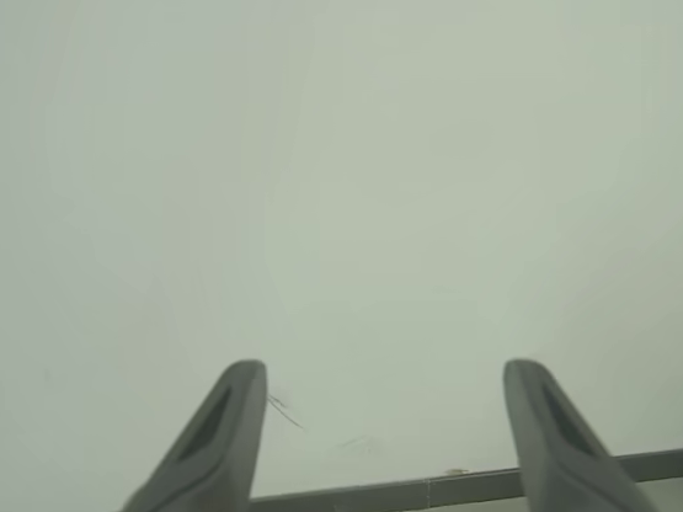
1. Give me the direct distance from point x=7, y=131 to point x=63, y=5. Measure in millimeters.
about 102 millimeters
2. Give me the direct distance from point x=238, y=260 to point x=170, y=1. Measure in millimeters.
about 202 millimeters
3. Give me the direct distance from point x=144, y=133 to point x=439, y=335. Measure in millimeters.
about 309 millimeters
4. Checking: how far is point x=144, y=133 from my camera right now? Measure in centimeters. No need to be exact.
about 47 centimeters
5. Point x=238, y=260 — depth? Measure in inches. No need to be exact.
about 20 inches
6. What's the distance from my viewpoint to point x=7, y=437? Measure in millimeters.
about 588 millimeters
